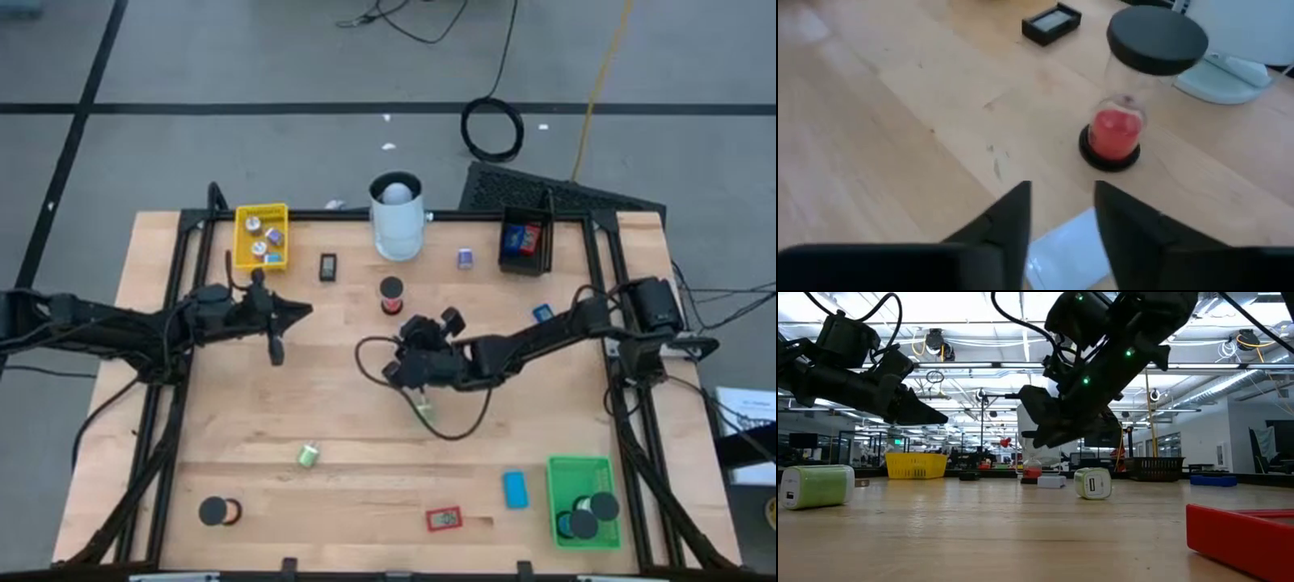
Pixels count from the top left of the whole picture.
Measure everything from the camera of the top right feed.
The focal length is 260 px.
Tell me the distance between the camera and the small sand timer at (1124, 96). [cm] A rough figure will do. Return JSON.
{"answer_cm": 15}
what is distance of the flat white block at (1069, 257) to the camera
[cm] A rough figure will do. Return JSON.
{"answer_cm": 14}
If I'm looking through this camera, how far away is pixel (805, 191) in cm? A rough figure will do. Return JSON.
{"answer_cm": 17}
Compare the depth of pixel (1092, 265) and pixel (1063, 68). Which is farther? Return JSON.
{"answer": "pixel (1063, 68)"}
